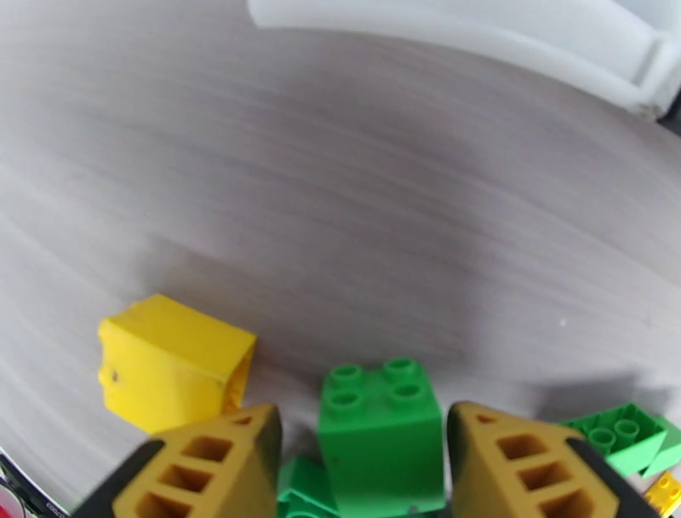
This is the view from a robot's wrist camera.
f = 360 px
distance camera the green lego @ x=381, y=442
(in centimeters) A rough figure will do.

8cm

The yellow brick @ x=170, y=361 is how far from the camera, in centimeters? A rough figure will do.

8cm

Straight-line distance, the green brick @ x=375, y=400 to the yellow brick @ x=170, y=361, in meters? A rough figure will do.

0.05m

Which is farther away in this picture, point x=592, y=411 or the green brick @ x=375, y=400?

point x=592, y=411

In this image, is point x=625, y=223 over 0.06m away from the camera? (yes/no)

yes

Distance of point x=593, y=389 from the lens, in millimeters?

113mm

